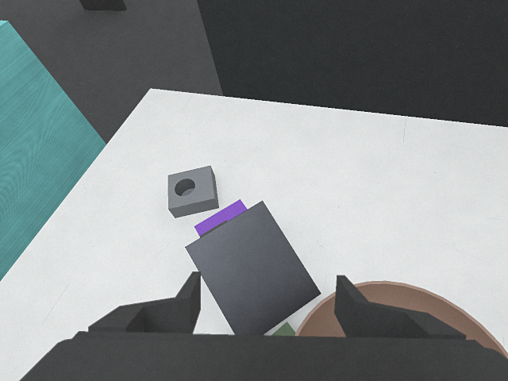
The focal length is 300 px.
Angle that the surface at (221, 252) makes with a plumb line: 65°
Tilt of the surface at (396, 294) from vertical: 27°
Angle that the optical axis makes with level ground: 55°
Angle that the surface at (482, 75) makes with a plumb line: 0°
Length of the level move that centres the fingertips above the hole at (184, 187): 242 millimeters
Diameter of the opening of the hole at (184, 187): 30 millimeters
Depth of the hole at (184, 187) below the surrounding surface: 26 millimeters
